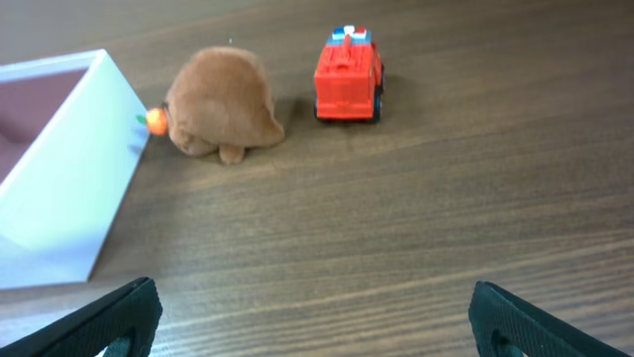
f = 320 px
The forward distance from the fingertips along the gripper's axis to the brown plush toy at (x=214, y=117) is 0.198 metres.
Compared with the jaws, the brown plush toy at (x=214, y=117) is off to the left.
